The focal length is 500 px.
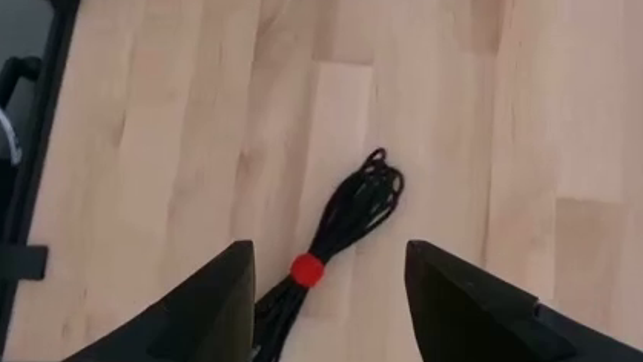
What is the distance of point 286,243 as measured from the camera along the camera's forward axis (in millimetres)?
355

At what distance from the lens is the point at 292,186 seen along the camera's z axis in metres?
0.363

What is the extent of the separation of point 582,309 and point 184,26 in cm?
35.6

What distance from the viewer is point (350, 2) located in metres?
0.390

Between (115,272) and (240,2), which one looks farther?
(240,2)

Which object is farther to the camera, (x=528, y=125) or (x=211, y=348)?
(x=528, y=125)

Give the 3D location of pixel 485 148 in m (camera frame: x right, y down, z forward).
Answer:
(0.119, -0.024, 0.371)

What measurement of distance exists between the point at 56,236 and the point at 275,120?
0.183 m

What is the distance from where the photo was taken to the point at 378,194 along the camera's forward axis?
340 millimetres

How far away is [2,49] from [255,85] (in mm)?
1377

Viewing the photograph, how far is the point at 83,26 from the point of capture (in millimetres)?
384

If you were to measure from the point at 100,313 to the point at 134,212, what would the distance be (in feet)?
0.246

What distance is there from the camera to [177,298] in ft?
0.244

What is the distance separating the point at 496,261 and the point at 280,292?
0.152 metres

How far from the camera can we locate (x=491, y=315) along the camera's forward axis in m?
0.074

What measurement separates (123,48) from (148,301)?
19.6cm

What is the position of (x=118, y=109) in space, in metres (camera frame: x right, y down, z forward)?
(-0.156, -0.055, 0.371)

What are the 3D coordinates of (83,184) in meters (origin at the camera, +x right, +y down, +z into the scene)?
(-0.178, 0.003, 0.360)

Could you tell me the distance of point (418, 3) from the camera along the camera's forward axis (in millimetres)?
390

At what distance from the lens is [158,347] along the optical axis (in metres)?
0.060

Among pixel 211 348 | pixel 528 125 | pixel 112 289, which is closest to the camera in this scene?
pixel 211 348

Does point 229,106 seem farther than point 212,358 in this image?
Yes

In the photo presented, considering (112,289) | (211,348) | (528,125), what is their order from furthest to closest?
(528,125), (112,289), (211,348)
